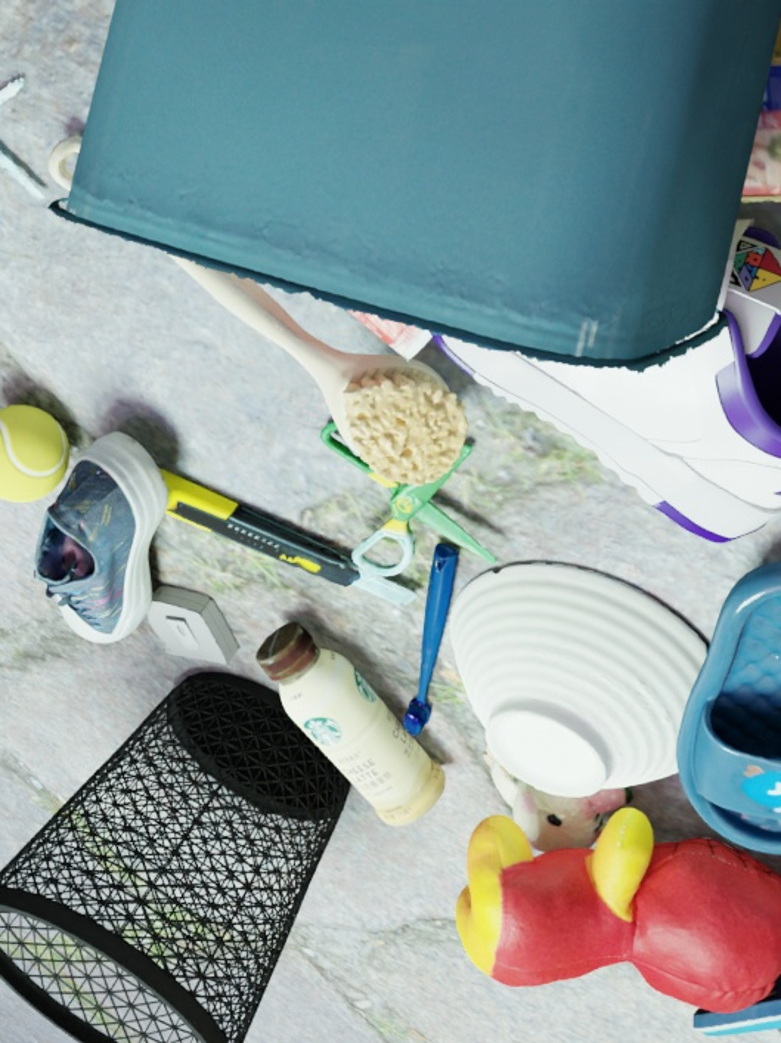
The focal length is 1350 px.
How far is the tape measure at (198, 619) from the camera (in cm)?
100.0
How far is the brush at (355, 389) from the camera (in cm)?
71.0
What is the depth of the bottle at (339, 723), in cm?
94.3
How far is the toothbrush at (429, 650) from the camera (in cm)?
87.1
